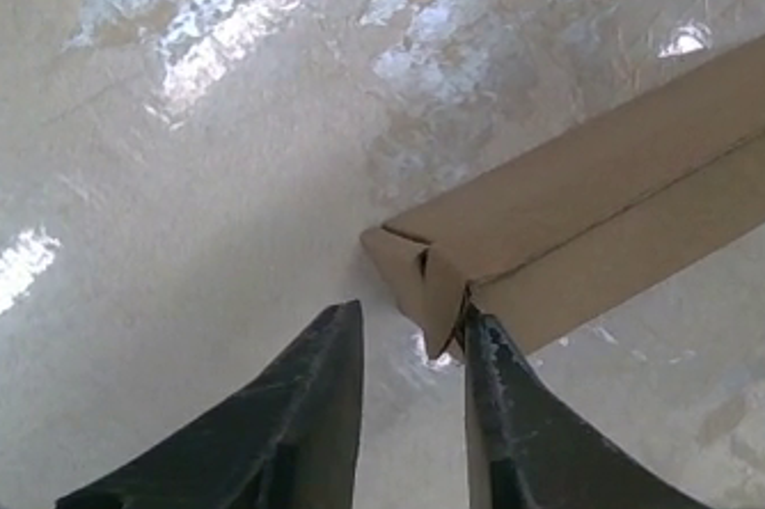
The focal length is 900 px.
the box at (601, 212) L-R distance from jaws = Right 3 cm
forward distance from the gripper tips along the tool axis to the box at (601, 212) = 2 cm
